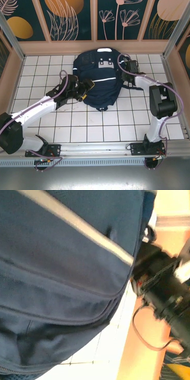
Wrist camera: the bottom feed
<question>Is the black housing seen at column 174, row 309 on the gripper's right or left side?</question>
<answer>Looks like right.</answer>
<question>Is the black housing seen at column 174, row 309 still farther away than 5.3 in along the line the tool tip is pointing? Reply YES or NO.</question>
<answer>YES</answer>
